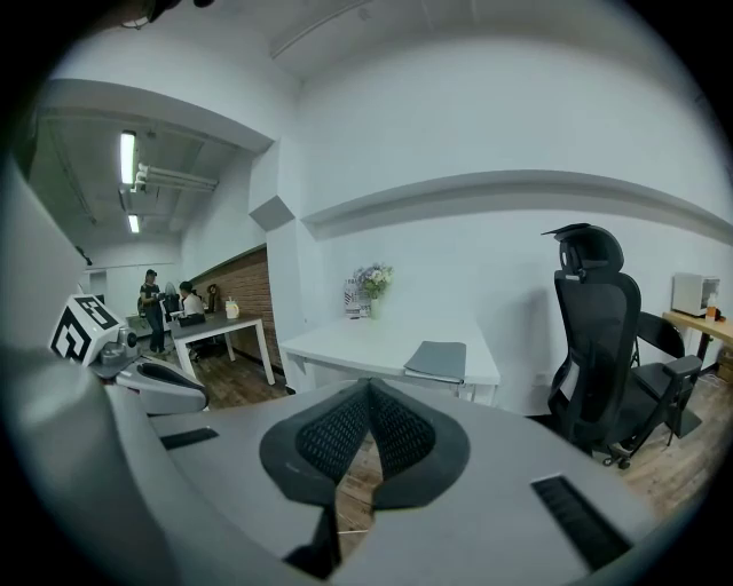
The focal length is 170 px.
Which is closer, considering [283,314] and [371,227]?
[371,227]

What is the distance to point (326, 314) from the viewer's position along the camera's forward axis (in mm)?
1321

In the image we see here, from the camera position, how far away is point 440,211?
2.901 ft

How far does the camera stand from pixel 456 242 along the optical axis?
2.846ft

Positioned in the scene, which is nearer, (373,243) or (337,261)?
(373,243)

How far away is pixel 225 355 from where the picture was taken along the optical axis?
2.29 meters

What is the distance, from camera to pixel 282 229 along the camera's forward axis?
3.985 feet

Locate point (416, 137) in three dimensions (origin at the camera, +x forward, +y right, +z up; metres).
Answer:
(0.741, 0.258, 0.856)

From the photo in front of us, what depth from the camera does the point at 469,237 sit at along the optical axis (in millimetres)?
835

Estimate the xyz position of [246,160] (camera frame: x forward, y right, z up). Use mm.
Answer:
(1563, -1521, 1656)

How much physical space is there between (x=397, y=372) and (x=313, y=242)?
44.58 inches

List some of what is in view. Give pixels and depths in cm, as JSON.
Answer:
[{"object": "notebook", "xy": [438, 361], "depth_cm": 45.6}]

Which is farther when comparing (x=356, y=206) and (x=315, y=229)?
(x=315, y=229)

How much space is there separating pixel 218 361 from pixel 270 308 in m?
1.59

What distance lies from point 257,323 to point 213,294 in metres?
1.92

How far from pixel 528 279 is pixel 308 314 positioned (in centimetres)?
138.1

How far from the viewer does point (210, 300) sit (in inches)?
94.89

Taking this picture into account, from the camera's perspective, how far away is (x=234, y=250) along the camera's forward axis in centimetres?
177.2
